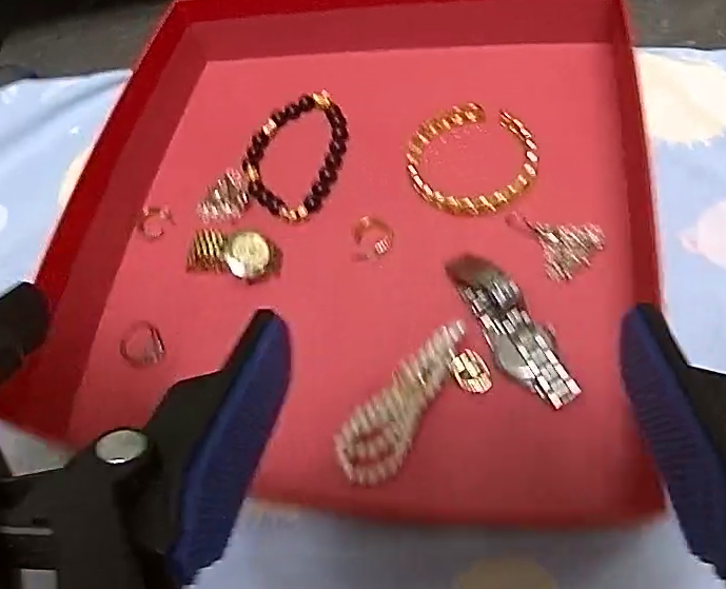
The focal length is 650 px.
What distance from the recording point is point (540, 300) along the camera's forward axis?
245 mm

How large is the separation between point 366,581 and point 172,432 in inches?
5.90

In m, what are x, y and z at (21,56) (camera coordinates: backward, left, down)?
(-1.175, 0.742, -0.453)

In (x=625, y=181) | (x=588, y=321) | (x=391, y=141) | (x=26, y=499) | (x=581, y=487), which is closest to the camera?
(x=26, y=499)

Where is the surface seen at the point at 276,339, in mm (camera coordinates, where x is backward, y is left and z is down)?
(-117, 16, 8)

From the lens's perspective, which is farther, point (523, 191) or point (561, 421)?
point (523, 191)

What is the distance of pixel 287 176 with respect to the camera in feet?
1.010

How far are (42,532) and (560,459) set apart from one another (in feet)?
0.589

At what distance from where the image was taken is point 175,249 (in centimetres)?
30.4

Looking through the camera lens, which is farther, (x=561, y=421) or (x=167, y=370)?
(x=167, y=370)

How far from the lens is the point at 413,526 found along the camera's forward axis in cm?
22.0

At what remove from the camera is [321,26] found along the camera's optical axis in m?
0.323

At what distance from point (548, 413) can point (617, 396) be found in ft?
0.084

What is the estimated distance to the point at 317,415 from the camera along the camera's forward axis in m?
0.249

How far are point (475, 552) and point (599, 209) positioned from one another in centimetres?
14.7

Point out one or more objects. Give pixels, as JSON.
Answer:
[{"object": "red tray", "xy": [638, 197]}, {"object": "pearl bracelet", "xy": [394, 415]}]

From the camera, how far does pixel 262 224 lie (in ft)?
0.976

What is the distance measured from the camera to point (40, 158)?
1.205 feet
